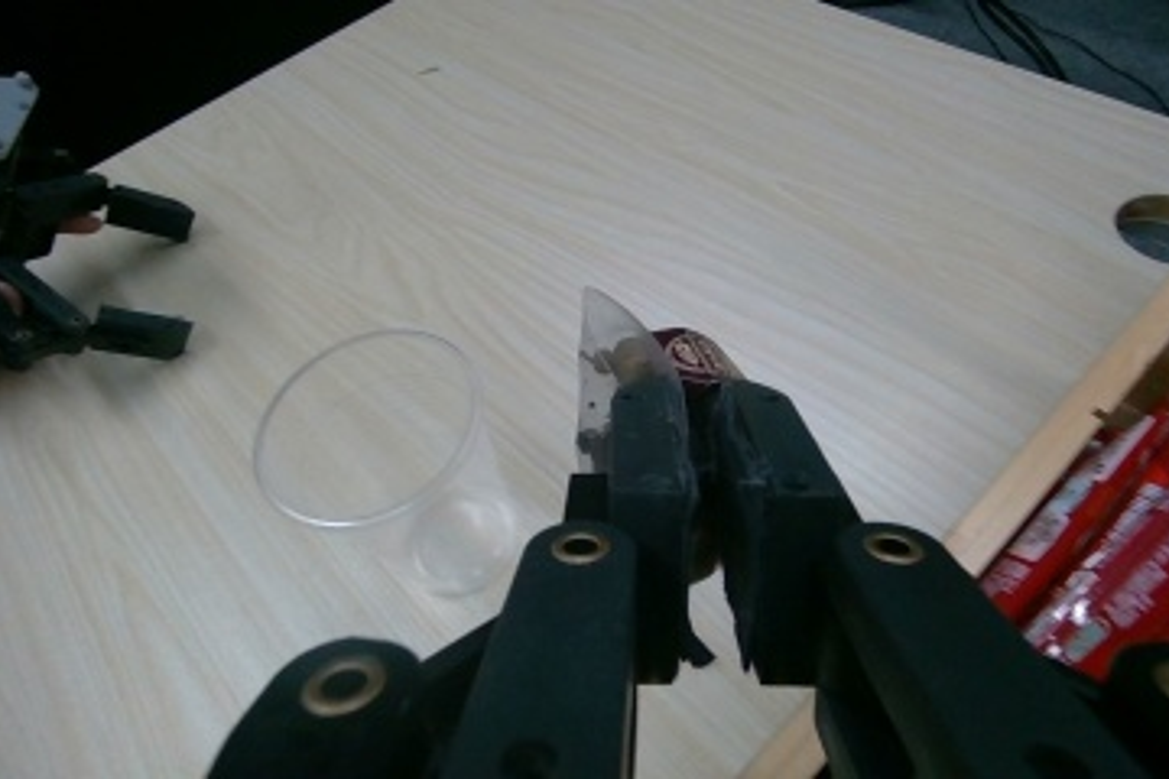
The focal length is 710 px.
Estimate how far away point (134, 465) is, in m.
0.33
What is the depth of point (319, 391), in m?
0.24
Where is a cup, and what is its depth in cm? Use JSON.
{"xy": [378, 465], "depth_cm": 27.8}
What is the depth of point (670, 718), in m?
0.24
